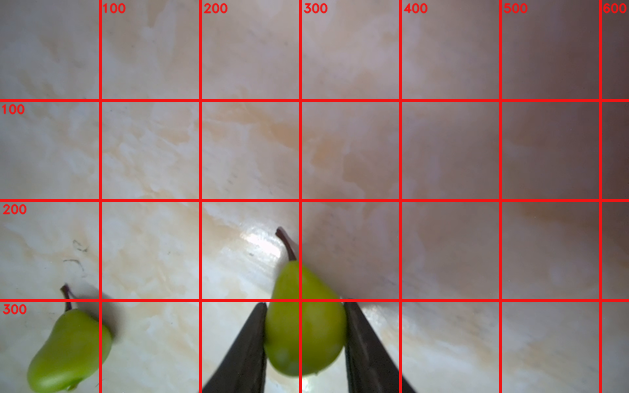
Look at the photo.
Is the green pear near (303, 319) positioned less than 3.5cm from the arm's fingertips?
yes

